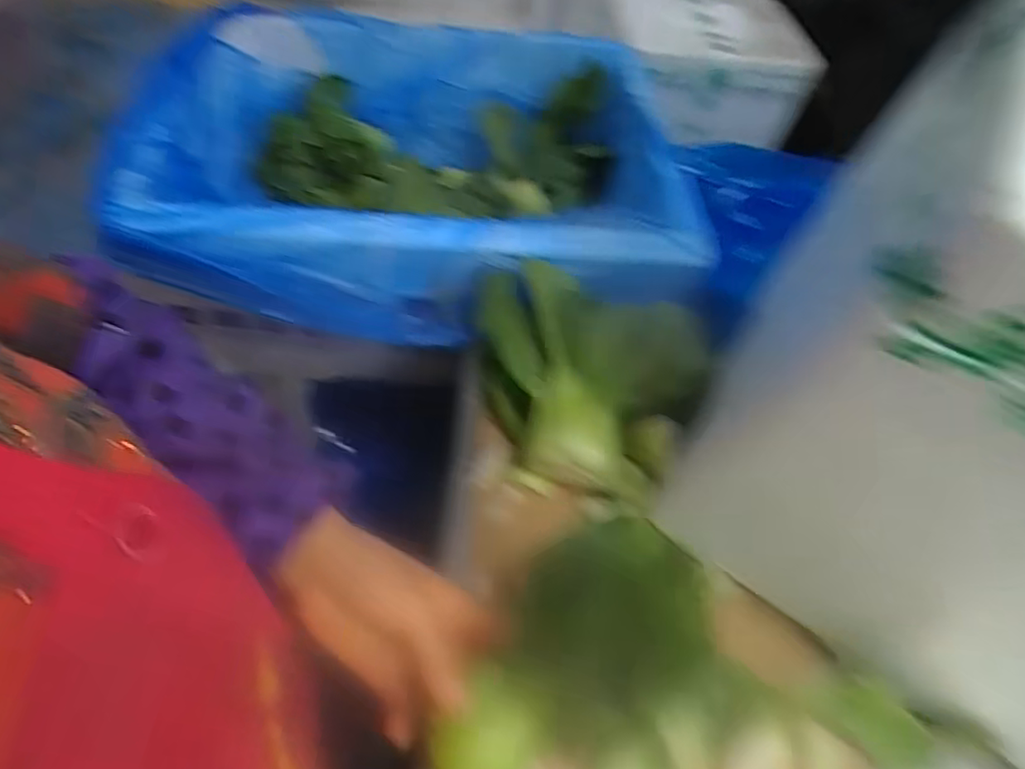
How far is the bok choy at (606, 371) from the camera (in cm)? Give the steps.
Opposite edges: (475, 304), (707, 379)
Physical span ~ 21.8 cm
Span in pixels = sqrt((707 - 475)**2 + (379 - 304)**2) = 244 px
Focal length ~ 620 px
Depth = focal length * physical span / span in pixels = 620 * 21.8 / 244 = 55.4 cm
